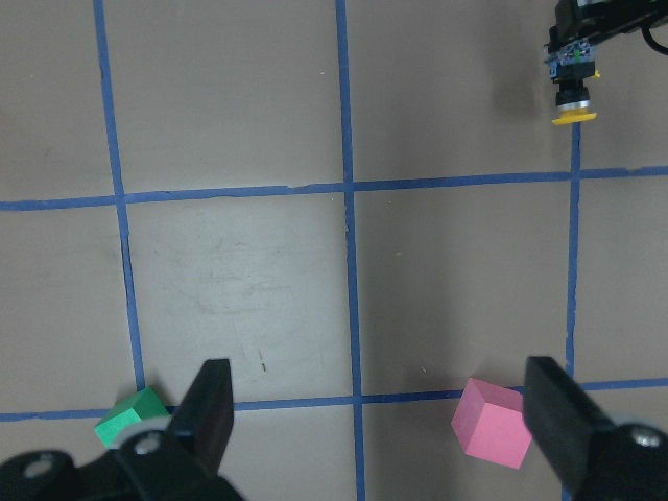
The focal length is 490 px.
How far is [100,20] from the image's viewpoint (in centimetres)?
47.9

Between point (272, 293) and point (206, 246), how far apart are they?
86mm

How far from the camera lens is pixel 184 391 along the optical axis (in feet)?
1.77

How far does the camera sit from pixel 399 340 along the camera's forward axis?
1.761ft

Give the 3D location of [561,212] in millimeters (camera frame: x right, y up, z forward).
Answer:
(232, 39, 518)

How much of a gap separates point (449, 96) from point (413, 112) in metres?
0.04

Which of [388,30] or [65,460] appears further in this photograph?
[388,30]

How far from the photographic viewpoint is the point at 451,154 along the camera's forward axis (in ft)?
1.66

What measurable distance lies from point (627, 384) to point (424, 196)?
317 millimetres

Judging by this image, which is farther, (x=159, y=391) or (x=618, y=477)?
(x=159, y=391)

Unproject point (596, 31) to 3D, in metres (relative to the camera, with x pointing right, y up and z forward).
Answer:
(0.198, 0.169, 0.378)

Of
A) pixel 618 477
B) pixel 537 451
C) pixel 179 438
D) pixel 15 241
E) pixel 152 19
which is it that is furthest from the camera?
pixel 537 451

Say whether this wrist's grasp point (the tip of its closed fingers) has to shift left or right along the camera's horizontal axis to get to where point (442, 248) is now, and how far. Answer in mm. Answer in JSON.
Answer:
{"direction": "right", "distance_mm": 95}

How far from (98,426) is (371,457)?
29.3 centimetres

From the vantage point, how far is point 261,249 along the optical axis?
1.701ft

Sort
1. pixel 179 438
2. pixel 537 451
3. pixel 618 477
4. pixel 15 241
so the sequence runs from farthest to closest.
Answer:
pixel 537 451 > pixel 15 241 > pixel 179 438 > pixel 618 477

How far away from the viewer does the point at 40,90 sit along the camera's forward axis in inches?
19.22

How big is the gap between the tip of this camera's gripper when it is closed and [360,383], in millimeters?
400

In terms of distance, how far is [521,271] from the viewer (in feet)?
1.73

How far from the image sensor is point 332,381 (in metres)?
0.54

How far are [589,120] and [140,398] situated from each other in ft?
1.81

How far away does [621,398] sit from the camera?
1.811 ft

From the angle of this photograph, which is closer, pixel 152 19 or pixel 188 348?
pixel 152 19

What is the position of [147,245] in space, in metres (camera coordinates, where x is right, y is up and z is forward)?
(-0.205, 0.003, 0.515)

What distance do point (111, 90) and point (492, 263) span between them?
433 millimetres

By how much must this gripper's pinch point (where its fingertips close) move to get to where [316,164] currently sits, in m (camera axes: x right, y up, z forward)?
(-0.038, 0.126, 0.346)

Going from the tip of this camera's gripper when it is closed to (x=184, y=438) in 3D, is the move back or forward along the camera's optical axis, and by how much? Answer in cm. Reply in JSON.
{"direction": "back", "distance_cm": 5.1}
